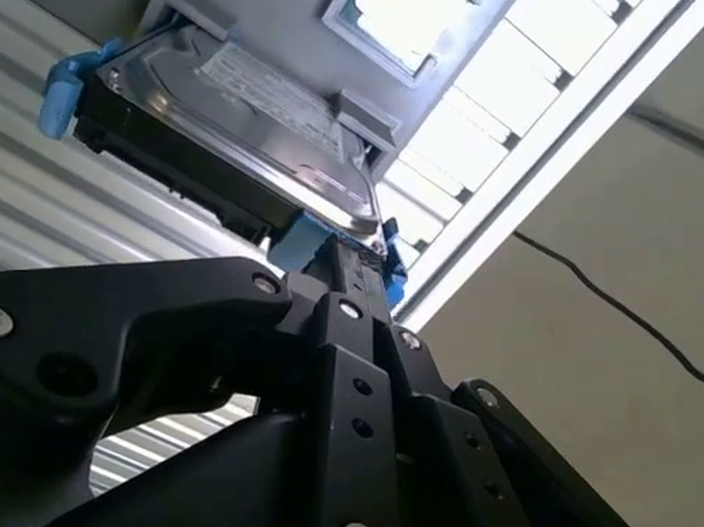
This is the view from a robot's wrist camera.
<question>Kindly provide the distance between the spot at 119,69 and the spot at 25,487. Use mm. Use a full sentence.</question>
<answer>A string stretched from the spot at 119,69 to the spot at 25,487 would measure 131 mm.</answer>
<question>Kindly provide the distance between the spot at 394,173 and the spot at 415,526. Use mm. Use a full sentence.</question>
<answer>A string stretched from the spot at 394,173 to the spot at 415,526 would measure 269 mm.</answer>
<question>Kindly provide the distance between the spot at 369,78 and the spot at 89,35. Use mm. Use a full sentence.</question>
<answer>A string stretched from the spot at 369,78 to the spot at 89,35 would measure 141 mm.</answer>
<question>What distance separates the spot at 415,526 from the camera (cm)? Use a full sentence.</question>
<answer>The camera sees the spot at 415,526 at a depth of 7.8 cm.</answer>
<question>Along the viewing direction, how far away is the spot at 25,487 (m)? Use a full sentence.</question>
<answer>The spot at 25,487 has a depth from the camera of 0.061 m.</answer>
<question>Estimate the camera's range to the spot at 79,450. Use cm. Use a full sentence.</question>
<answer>The range from the camera to the spot at 79,450 is 6.5 cm.</answer>
